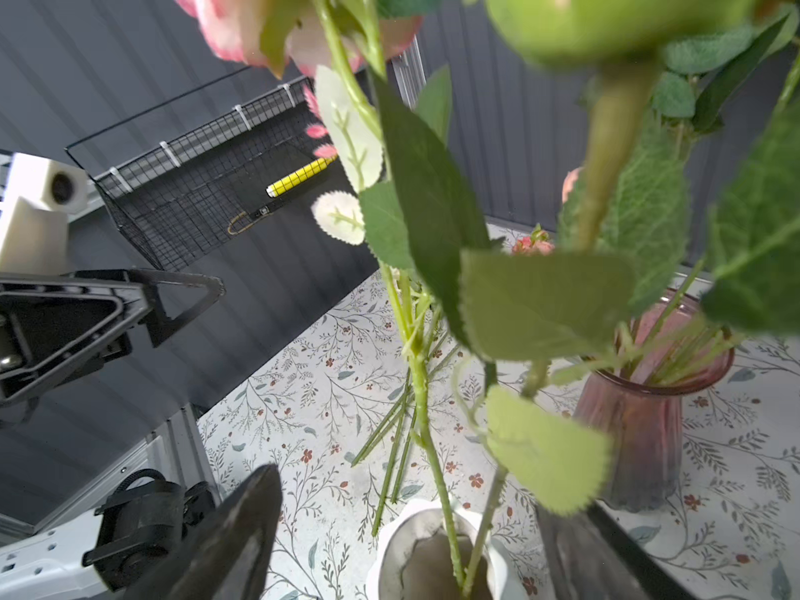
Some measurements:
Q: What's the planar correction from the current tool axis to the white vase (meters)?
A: 0.007 metres to the right and 0.108 metres down.
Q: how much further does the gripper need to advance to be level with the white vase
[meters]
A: 0.053 metres.
